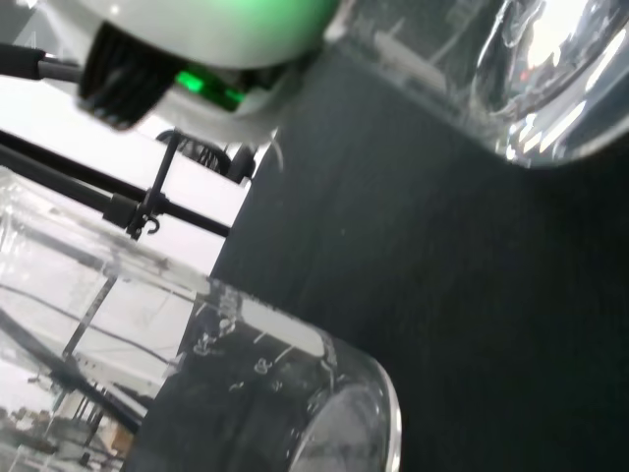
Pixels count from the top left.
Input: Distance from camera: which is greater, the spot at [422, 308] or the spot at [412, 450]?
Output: I'd go with the spot at [422, 308].
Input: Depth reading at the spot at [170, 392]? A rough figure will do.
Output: The camera is 11 cm from the spot at [170, 392].
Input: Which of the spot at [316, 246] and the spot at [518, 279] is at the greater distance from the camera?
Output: That would be the spot at [316, 246].
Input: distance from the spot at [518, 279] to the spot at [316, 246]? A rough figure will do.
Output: About 14 cm, straight-line.
